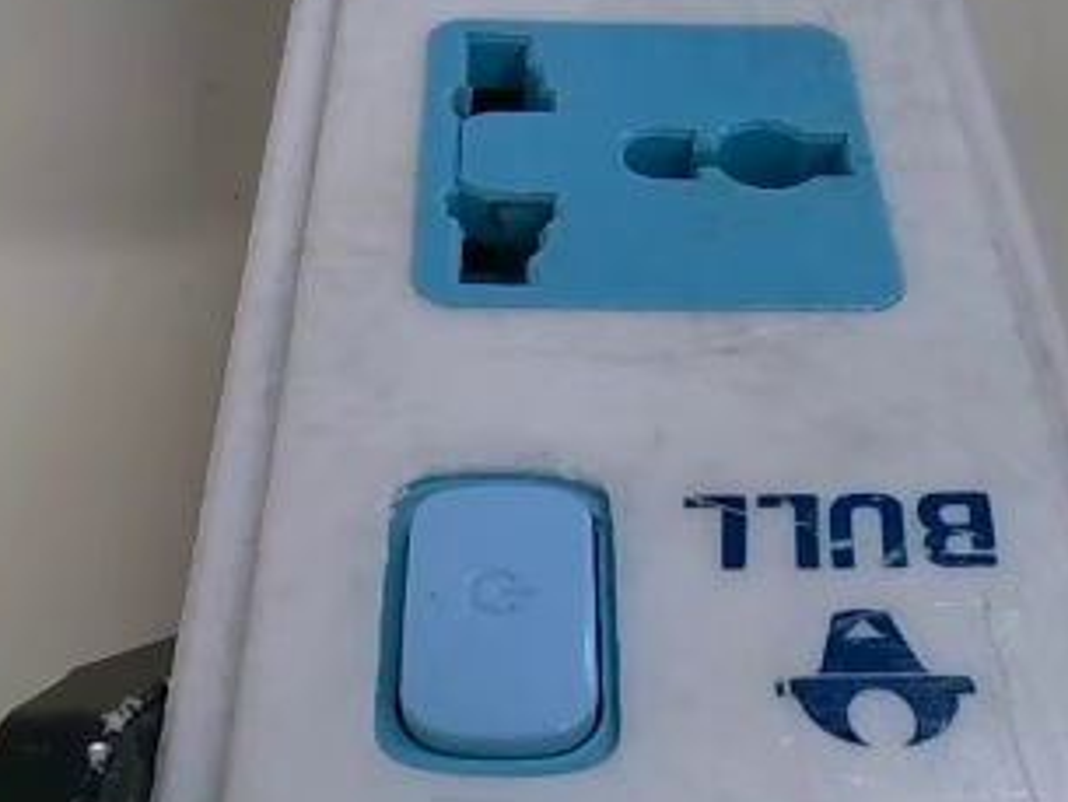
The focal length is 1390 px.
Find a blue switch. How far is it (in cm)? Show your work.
Location: (502, 628)
Opposite edges: (397, 619), (600, 619)
Apparent size = 600 - 397 = 203 px
True size ≈ 1.1 cm
Distance from the camera = focal length · true size / apparent size = 1390 · 1.1 / 203 = 7.5 cm
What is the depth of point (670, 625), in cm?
7.7
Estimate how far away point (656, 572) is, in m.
0.079
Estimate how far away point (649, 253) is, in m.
0.094
